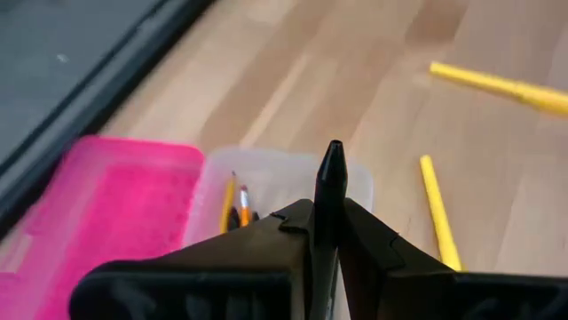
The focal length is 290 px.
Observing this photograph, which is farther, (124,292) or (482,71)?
(482,71)

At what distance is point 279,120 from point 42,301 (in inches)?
9.82

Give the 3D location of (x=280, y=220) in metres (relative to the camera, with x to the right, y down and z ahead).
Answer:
(-0.002, 0.016, 0.082)

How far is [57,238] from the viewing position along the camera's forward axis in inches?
9.58

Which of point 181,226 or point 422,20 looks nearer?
point 181,226

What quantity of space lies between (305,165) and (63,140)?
0.808ft

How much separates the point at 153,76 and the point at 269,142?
6.56 inches

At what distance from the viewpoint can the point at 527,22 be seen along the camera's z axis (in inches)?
12.18

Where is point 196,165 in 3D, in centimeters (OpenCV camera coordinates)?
(-8.3, 0.3, 26.4)

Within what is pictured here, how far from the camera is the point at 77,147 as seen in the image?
26.1 cm

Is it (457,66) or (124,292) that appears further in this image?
(457,66)

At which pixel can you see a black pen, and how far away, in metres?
[330,181], 0.088 metres

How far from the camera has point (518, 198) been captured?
232 millimetres

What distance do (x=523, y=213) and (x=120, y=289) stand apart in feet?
0.937

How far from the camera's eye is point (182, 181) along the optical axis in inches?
10.48

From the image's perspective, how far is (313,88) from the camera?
0.985 feet

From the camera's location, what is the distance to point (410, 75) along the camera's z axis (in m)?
0.296

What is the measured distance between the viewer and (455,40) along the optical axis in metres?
0.309
